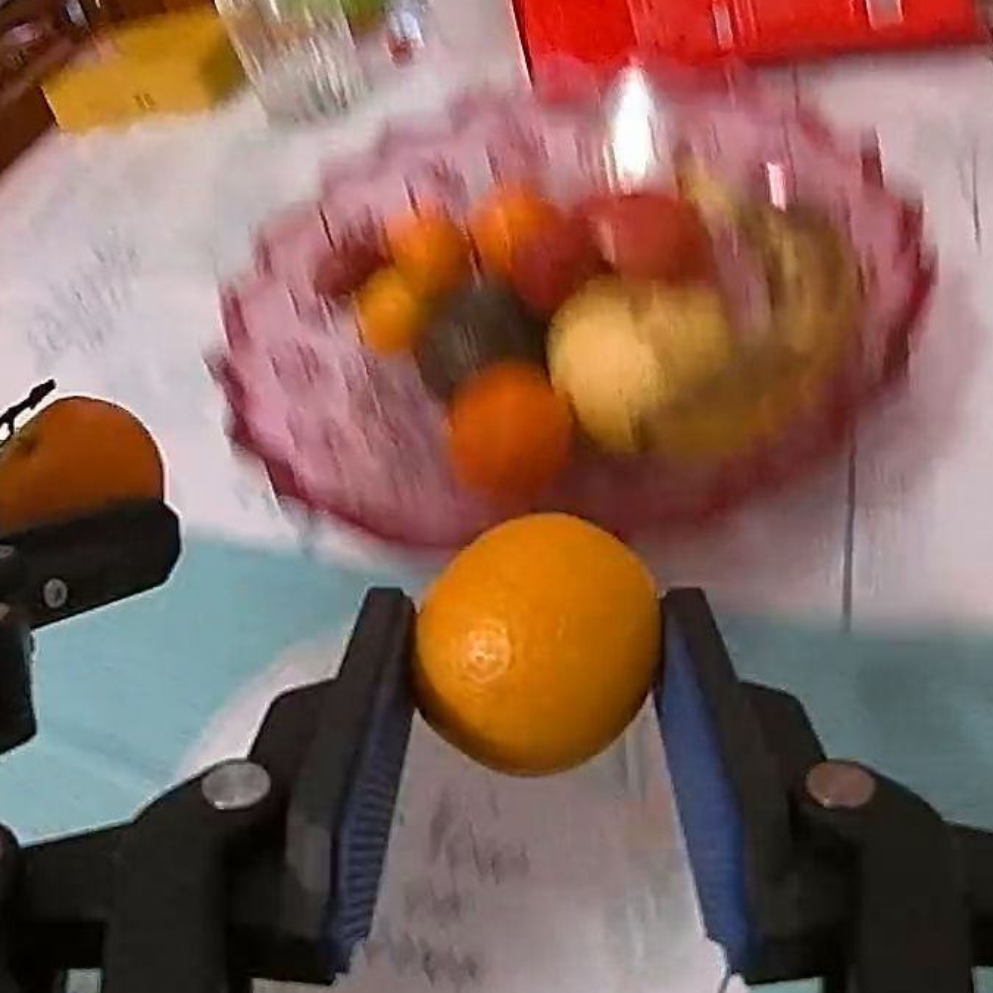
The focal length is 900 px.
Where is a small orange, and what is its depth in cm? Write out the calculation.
Pixel: (509, 424)
Opposite edges: (467, 379), (546, 485)
Apparent span = √((546 − 467)² + (485 − 379)²) = 132 px
Physical span ≈ 4.6 cm
Depth = focal length × physical span / apparent span = 900 × 4.6 / 132 = 31.4 cm
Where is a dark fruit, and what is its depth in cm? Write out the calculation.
Pixel: (484, 325)
Opposite edges: (414, 359), (533, 313)
Apparent span = √((533 − 414)² + (359 − 313)²) = 128 px
Physical span ≈ 4.9 cm
Depth = focal length × physical span / apparent span = 900 × 4.9 / 128 = 34.5 cm
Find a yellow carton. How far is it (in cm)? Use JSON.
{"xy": [158, 66], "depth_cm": 63.9}
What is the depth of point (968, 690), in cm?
25.5
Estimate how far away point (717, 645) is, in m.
0.104
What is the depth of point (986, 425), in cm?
32.2
